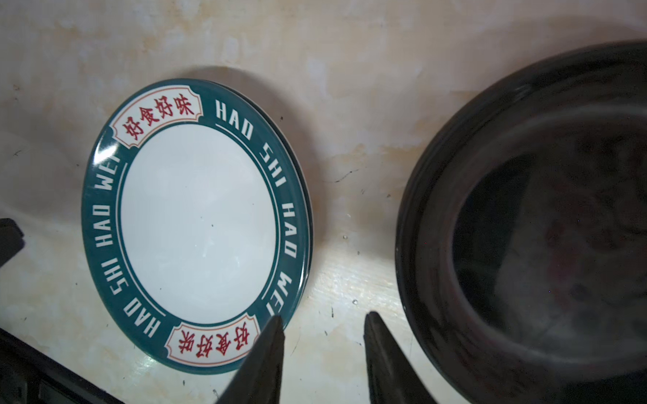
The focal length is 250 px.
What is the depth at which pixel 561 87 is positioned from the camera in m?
0.090

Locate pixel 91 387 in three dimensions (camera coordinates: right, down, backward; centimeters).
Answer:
(-22.0, 16.4, -24.3)

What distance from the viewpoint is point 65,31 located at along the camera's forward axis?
20.8 cm

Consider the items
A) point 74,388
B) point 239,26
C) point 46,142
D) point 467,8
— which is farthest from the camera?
point 74,388

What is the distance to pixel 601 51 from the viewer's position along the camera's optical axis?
0.084 meters

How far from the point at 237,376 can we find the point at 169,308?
0.524 feet

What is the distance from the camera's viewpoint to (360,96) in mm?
146

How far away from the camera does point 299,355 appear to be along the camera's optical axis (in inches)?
6.98

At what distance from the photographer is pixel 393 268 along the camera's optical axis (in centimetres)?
15.2

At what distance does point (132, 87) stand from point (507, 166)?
10.26 inches

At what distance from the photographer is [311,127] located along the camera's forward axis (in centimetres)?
15.7

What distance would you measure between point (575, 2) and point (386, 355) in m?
0.174

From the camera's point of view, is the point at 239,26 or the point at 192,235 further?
the point at 192,235

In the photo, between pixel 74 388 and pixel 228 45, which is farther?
pixel 74 388

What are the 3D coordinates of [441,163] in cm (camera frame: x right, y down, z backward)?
(5.2, -1.6, -10.7)

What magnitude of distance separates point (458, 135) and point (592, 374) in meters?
0.110

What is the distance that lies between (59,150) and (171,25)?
6.24 inches

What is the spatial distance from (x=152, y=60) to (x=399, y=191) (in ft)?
0.677

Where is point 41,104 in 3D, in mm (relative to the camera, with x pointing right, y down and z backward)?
(-262, -85, -225)

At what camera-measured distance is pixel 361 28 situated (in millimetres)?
141

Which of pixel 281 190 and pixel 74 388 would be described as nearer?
pixel 281 190

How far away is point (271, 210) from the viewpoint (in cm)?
15.7

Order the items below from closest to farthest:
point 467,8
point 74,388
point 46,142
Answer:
point 467,8
point 46,142
point 74,388
